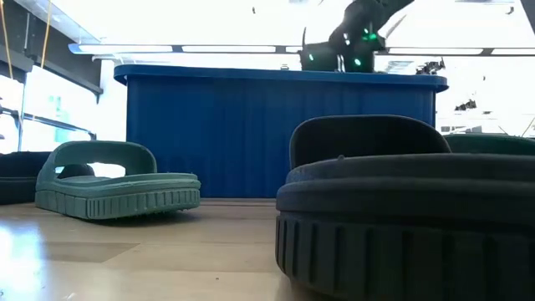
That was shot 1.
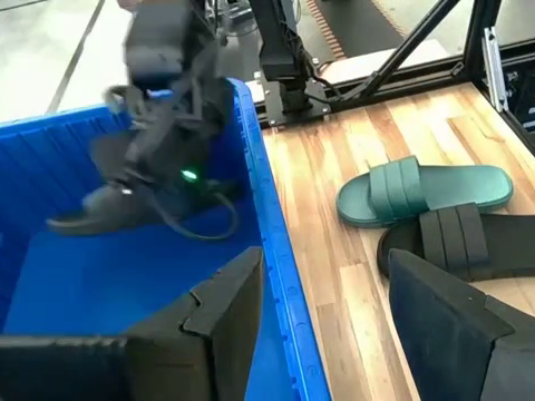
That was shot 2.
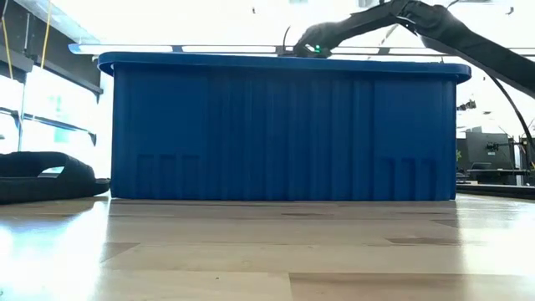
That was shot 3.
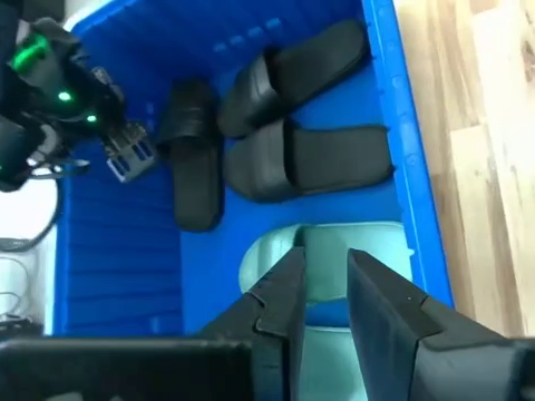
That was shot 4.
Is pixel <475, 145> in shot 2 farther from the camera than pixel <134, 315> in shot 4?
yes
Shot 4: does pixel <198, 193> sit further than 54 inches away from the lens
no
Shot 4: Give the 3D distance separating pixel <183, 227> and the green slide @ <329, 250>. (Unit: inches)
10 inches
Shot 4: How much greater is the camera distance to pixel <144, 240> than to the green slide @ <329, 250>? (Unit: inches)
4 inches
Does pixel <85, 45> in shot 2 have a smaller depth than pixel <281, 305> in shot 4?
no
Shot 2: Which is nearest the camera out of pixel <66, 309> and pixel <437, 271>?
pixel <437, 271>
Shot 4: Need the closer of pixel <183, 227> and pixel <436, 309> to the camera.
pixel <436, 309>
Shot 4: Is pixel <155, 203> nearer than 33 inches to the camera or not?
yes
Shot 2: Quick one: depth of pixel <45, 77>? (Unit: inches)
129 inches
